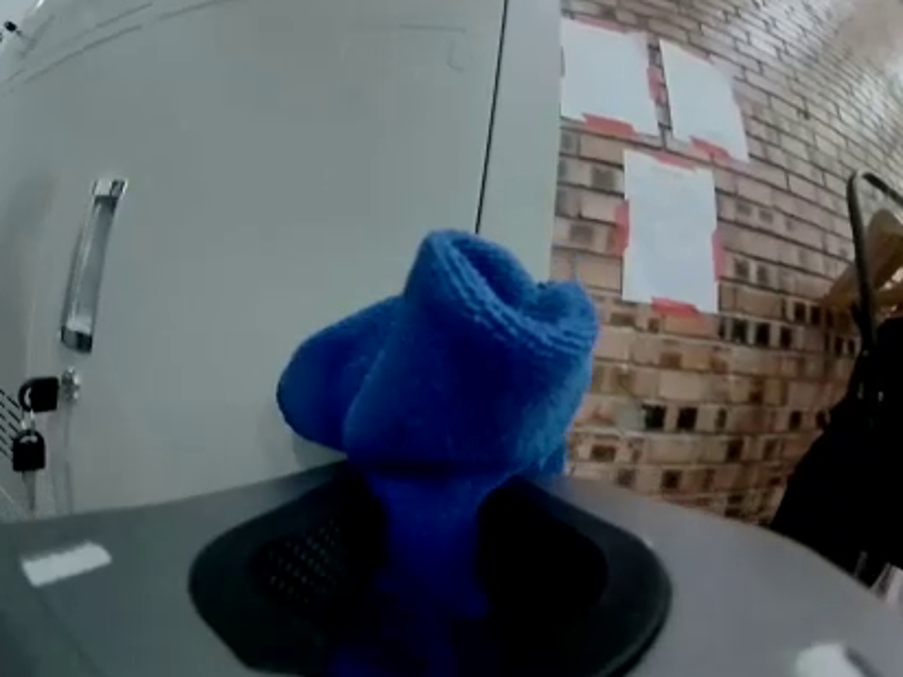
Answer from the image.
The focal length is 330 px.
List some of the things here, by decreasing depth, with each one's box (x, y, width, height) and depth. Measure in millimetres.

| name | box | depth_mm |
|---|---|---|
| white paper sheet | [561, 18, 99, 120] | 599 |
| white paper sheet | [660, 39, 90, 123] | 579 |
| white paper sheet | [622, 151, 97, 162] | 543 |

